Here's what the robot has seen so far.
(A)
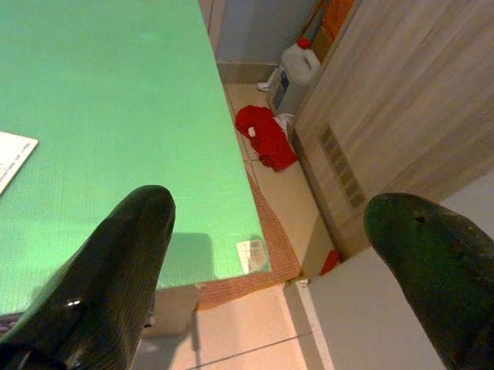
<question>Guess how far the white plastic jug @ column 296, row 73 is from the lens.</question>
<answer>The image puts the white plastic jug @ column 296, row 73 at a depth of 94.4 centimeters.</answer>
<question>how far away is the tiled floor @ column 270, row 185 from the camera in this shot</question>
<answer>From the lens, the tiled floor @ column 270, row 185 is about 95.5 centimeters away.</answer>
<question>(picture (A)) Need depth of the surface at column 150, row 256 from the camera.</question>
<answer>Looking through the camera, the surface at column 150, row 256 is about 8.1 centimeters away.</answer>
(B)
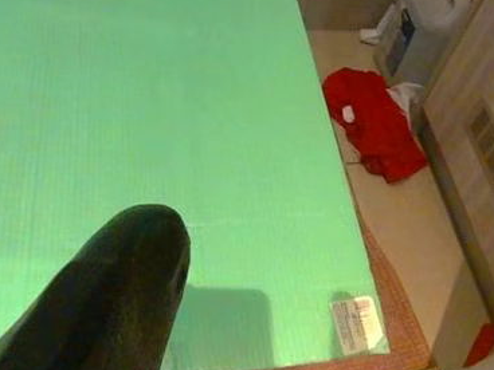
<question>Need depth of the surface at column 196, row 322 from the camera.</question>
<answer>Measured from the camera, the surface at column 196, row 322 is 25.1 centimeters away.</answer>
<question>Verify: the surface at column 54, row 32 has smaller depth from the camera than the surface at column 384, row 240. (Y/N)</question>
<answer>Y</answer>
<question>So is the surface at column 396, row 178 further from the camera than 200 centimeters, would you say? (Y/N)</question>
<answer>N</answer>
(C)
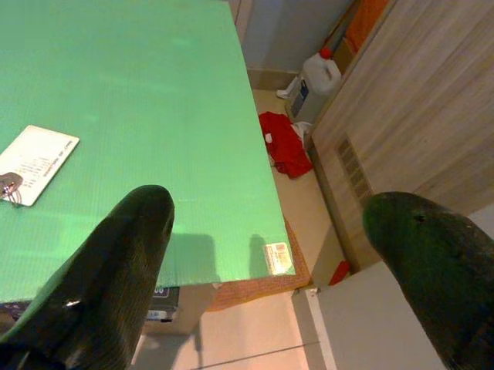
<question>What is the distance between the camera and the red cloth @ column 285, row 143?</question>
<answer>The camera sees the red cloth @ column 285, row 143 at a depth of 99.4 centimeters.</answer>
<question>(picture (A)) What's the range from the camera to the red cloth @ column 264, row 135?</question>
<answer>The red cloth @ column 264, row 135 sits 99.4 centimeters from the camera.</answer>
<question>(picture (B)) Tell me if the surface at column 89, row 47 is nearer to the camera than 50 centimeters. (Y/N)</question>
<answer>Y</answer>
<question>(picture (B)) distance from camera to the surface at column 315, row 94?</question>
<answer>From where the picture was taken, the surface at column 315, row 94 is about 34.5 centimeters away.</answer>
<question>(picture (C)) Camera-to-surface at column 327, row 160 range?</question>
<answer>Relative to the camera, the surface at column 327, row 160 sits at a depth of 91.7 centimeters.</answer>
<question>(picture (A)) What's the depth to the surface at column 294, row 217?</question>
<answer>The range from the camera to the surface at column 294, row 217 is 92.0 centimeters.</answer>
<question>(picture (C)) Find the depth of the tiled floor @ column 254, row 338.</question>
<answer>From the lens, the tiled floor @ column 254, row 338 is about 76.5 centimeters away.</answer>
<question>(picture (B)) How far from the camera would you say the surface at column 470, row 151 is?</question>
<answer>Seen from the camera, the surface at column 470, row 151 lies at a depth of 82.9 centimeters.</answer>
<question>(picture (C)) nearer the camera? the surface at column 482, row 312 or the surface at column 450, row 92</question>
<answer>Of the surface at column 482, row 312 and the surface at column 450, row 92, the camera is closer to the surface at column 482, row 312.</answer>
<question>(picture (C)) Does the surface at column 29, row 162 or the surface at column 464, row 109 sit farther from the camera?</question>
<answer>Of the surface at column 29, row 162 and the surface at column 464, row 109, the more remote from the camera is the surface at column 464, row 109.</answer>
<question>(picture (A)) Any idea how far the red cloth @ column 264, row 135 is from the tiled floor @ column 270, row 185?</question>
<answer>Taking depth into account, the red cloth @ column 264, row 135 and the tiled floor @ column 270, row 185 are 16.5 centimeters apart.</answer>
